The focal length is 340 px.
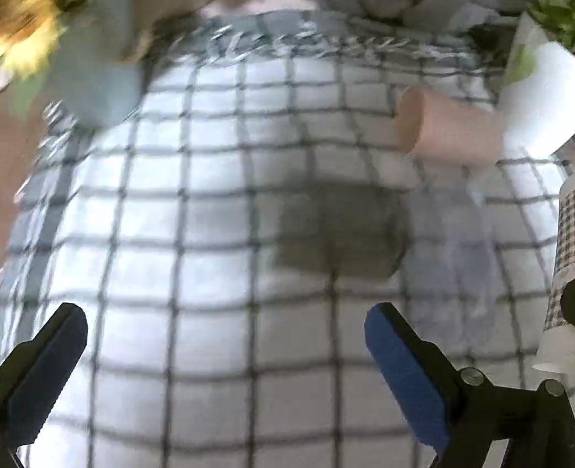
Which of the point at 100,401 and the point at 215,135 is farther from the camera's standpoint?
the point at 215,135

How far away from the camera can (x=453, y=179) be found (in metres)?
0.321

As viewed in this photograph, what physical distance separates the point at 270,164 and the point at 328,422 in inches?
8.97

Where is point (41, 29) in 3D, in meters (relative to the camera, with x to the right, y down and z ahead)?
(-0.152, -0.131, 0.145)

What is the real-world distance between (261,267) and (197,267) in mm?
50

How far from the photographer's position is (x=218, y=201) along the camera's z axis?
0.293 metres

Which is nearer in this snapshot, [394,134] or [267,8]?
[394,134]

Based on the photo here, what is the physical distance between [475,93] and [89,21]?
1.542ft

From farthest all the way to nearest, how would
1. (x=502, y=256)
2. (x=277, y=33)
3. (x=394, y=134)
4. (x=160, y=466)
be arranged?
(x=277, y=33)
(x=394, y=134)
(x=502, y=256)
(x=160, y=466)

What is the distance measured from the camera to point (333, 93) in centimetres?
36.9

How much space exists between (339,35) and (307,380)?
1.321 feet

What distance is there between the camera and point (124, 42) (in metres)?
0.259

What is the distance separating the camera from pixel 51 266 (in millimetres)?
248

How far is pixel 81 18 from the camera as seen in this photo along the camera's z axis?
0.643 feet

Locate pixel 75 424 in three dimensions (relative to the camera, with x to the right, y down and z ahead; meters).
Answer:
(-0.151, 0.150, 0.192)

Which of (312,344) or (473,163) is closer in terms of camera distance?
(312,344)

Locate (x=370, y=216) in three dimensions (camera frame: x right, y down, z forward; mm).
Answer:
(73, -15, 294)

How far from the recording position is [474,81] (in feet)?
1.325

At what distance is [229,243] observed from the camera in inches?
10.79

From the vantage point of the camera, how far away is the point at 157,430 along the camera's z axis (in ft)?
0.658

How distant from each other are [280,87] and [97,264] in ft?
0.906

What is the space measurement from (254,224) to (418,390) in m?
0.219

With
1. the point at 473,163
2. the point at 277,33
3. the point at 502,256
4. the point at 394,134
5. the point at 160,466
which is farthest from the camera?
the point at 277,33
